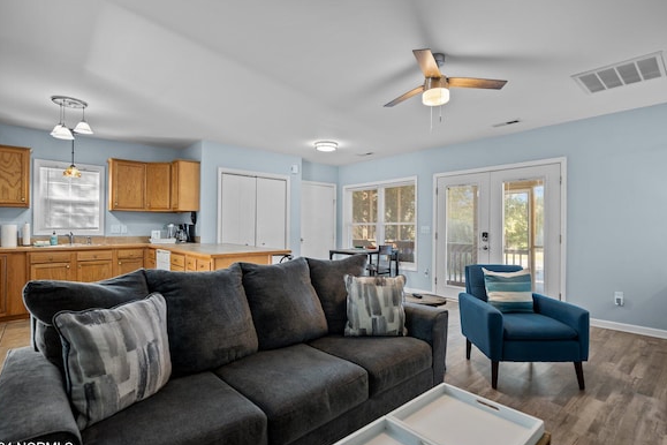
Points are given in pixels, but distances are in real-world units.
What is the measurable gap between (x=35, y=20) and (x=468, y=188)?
5.23 m

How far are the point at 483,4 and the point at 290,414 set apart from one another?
97.8 inches

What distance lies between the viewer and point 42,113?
4.27 metres

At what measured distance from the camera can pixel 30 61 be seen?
2936mm

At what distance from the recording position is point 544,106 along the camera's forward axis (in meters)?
3.80

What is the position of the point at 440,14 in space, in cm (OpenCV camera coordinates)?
(68, -133, 219)

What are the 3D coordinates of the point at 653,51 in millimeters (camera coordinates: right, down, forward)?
(2447, -1305, 2590)

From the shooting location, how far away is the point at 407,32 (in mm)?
2392

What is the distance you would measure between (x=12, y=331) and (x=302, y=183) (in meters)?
4.87

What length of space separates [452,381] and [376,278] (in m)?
1.08

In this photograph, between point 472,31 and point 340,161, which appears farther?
point 340,161

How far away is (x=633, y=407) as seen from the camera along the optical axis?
228 centimetres

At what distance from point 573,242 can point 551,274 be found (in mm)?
503

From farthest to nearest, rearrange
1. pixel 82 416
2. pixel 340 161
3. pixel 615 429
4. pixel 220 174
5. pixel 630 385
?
pixel 340 161, pixel 220 174, pixel 630 385, pixel 615 429, pixel 82 416

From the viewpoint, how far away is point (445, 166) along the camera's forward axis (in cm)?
573

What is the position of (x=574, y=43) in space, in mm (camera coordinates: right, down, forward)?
(1767, -1313, 2497)

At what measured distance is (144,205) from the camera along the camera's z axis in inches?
223

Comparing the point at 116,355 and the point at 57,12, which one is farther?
the point at 57,12

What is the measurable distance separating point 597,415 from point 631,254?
256 centimetres

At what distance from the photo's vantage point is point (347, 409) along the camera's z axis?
169 cm

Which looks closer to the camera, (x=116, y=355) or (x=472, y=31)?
(x=116, y=355)

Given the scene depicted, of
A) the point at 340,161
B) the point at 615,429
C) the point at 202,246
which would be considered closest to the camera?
the point at 615,429

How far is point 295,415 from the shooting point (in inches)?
57.4
